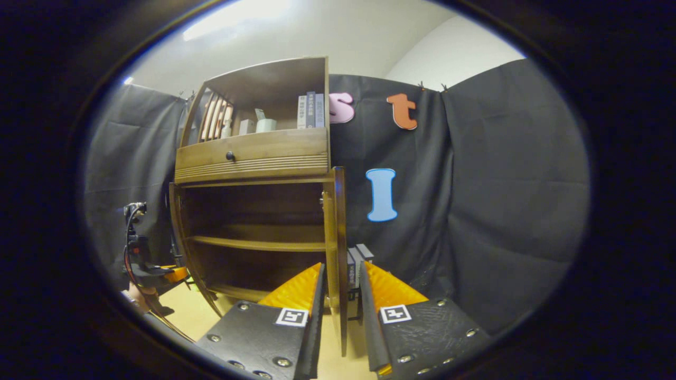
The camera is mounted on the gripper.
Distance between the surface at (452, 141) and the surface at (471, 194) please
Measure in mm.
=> 380 millimetres.
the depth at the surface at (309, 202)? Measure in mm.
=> 799 millimetres.
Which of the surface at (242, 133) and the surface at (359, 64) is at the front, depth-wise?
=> The surface at (242, 133).
